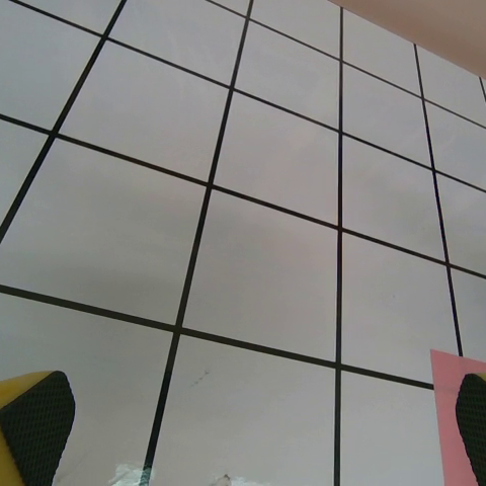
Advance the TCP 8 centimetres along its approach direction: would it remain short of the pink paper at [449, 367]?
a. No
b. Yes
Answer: b.
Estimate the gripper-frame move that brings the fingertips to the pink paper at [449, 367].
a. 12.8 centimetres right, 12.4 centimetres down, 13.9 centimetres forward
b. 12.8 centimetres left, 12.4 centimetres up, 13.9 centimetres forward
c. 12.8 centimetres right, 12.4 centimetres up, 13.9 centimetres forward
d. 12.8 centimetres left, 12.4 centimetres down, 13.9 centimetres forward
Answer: a.
